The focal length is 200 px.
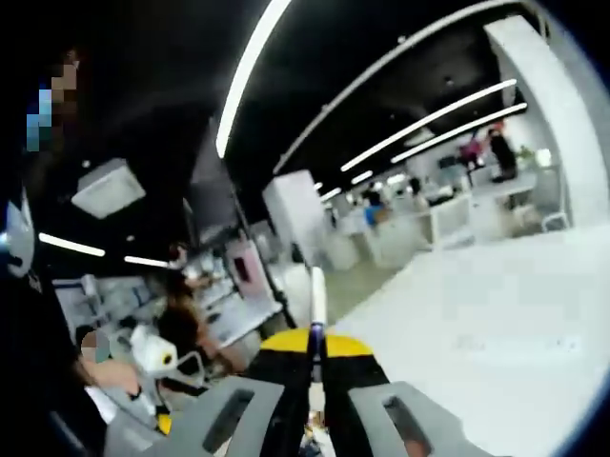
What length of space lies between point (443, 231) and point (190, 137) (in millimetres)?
3061

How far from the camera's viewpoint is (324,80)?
7.011 feet

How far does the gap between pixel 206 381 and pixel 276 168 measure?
4181 millimetres

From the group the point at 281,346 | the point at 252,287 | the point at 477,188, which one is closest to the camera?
the point at 281,346

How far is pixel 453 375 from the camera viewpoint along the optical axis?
9.70 inches

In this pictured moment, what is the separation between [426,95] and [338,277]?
3.98 metres

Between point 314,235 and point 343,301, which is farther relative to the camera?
point 314,235

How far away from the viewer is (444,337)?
1.183 feet

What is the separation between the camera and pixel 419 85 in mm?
2392

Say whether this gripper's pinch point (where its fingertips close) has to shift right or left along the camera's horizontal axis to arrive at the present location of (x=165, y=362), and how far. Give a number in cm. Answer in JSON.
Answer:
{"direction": "left", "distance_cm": 24.6}

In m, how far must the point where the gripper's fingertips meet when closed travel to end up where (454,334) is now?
0.41

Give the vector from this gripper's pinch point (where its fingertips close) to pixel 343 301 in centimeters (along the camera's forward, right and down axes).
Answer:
(249.7, 34.3, 79.4)

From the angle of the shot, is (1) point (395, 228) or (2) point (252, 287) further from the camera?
(1) point (395, 228)

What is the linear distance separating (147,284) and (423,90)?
25.640ft

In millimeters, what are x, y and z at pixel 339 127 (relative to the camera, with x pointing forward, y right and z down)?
(3406, 425, -2110)

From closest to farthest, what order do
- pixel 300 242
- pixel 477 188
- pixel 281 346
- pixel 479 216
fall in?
pixel 281 346, pixel 479 216, pixel 477 188, pixel 300 242

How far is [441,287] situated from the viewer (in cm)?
58.1

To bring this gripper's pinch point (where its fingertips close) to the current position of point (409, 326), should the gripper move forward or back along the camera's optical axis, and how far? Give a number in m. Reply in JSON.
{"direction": "forward", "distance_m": 0.350}

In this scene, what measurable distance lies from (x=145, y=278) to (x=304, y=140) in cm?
542.7

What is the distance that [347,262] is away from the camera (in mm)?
3790

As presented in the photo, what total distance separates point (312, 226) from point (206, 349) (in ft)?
11.82

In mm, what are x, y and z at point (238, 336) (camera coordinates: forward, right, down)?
(555, -250, 313)

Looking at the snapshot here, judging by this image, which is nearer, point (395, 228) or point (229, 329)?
point (229, 329)

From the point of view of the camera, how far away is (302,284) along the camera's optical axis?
6.567 feet

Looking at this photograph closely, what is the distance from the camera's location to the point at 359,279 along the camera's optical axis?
10.405ft

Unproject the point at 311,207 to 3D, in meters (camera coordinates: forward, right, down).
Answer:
(4.796, -0.145, -0.748)

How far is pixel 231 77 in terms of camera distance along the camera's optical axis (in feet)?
4.86
